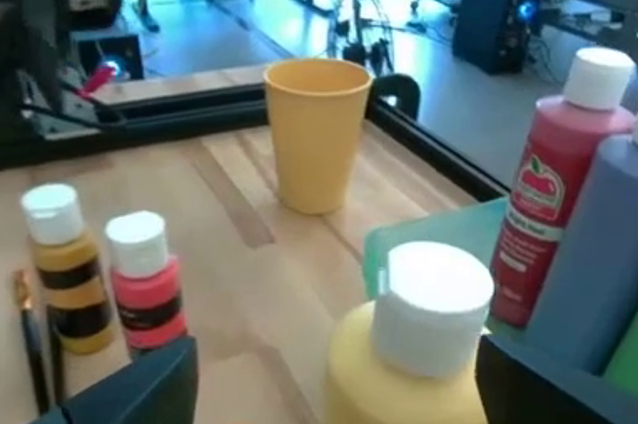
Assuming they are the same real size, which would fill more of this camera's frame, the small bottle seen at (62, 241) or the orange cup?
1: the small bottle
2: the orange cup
1
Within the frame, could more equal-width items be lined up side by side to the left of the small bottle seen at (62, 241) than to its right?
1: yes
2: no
2
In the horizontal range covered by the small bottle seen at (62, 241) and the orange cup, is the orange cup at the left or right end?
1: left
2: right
2
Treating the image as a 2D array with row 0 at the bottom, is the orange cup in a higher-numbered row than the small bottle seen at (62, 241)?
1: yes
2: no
1
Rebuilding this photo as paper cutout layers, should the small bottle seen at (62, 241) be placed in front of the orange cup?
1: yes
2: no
1
